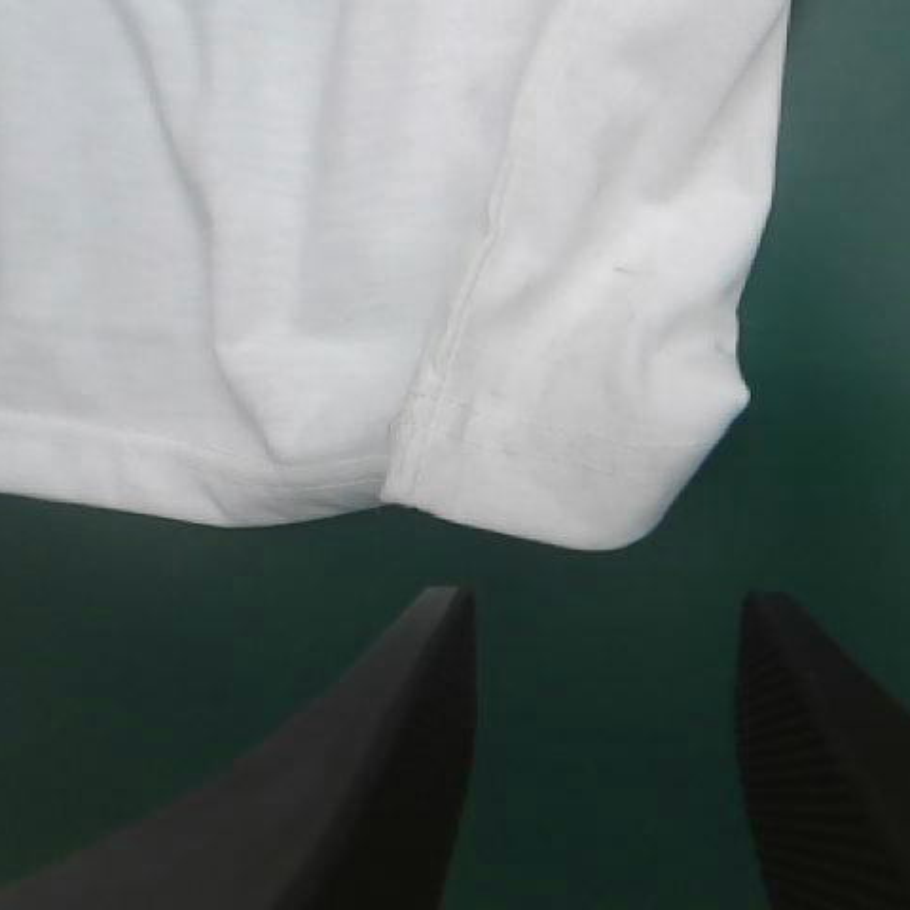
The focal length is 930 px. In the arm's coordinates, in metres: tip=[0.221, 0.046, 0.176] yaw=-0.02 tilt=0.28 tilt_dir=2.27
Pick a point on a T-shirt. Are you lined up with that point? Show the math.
T-shirt: at (334, 256)
Spot straight below the gripper: (672, 506)
Gap right in the picture ≈ -0.080 m
Gap up in the picture ≈ 0.052 m
Picture right, in the arm's axes = (cos(yaw), sin(yaw)) = (cos(-0.02), sin(-0.02)) = (1.000, -0.020)
Picture up, in the arm's axes = (-sin(yaw), cos(yaw)) = (0.020, 1.000)
Move = gap right × picture right + gap up × picture up = -0.080 × (1.000, -0.020) + 0.052 × (0.020, 1.000) = (-0.079, 0.054) m
Goal = tip + move = (0.221, 0.046) + (-0.079, 0.054) = (0.142, 0.100) m
Length of the move = √((-0.079)² + 0.054²) = 0.096 m
Lined up (within 0.02 m)? 0.096 ≥ 0.02, so no
